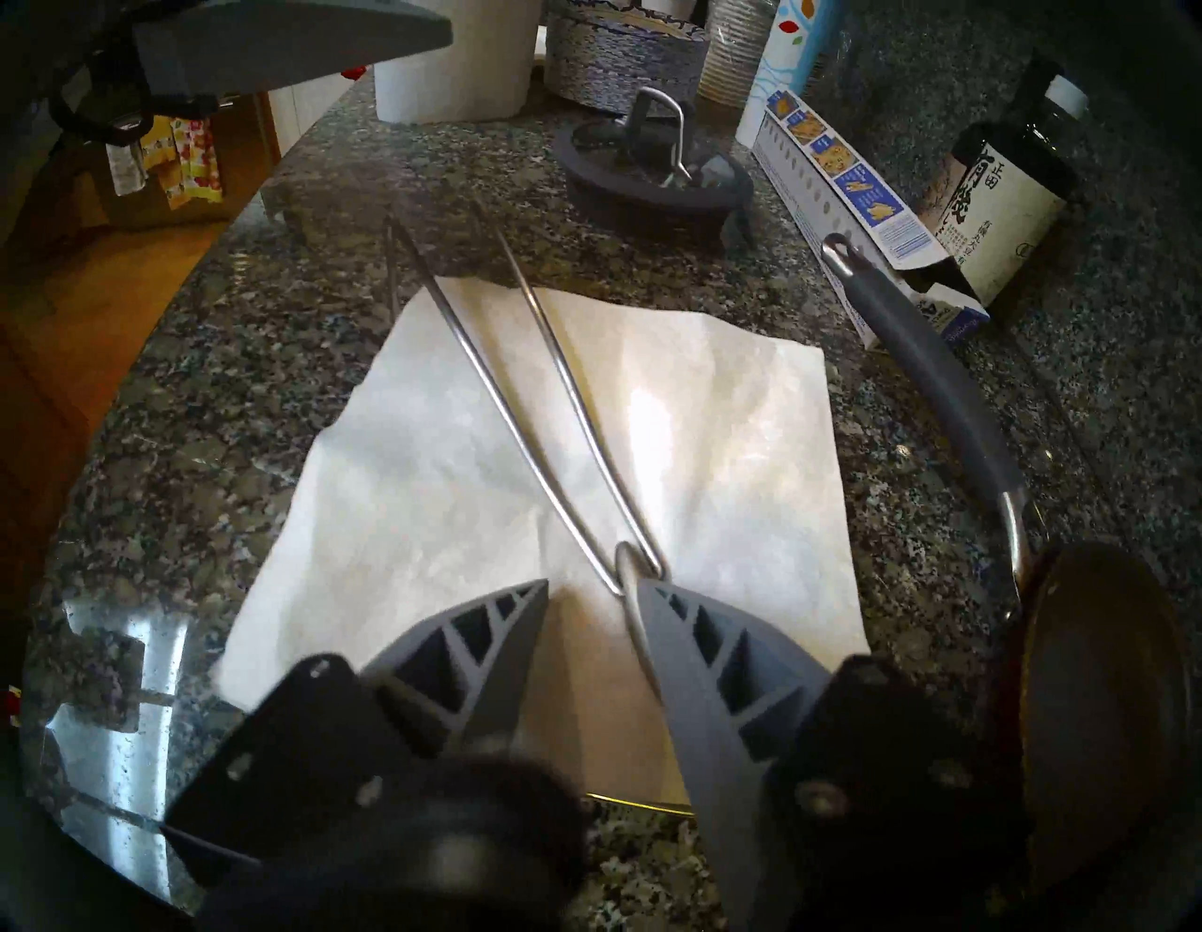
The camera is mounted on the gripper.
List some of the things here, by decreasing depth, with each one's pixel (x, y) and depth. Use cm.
gray patterned round container: [599, 53], 39.0 cm
white paper towel roll: [484, 73], 36.5 cm
black pot lid: [653, 163], 35.1 cm
blue white cardboard box: [825, 185], 31.4 cm
metal tongs: [631, 564], 13.1 cm

